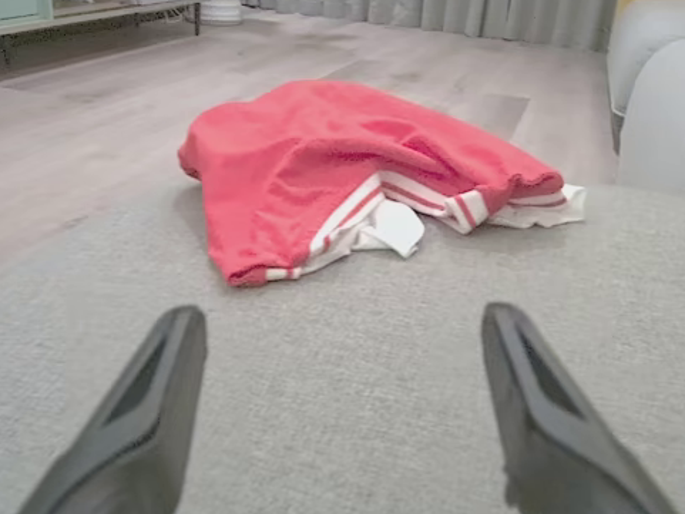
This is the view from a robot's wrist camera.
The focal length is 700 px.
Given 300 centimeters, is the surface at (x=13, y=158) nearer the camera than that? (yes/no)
yes
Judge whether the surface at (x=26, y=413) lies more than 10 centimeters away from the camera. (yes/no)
yes
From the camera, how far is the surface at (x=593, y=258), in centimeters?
about 35.9 centimeters
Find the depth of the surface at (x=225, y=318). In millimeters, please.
about 301 millimeters
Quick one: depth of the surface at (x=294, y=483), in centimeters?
about 22.3 centimeters
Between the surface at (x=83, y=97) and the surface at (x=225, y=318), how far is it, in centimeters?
about 194.1 centimeters
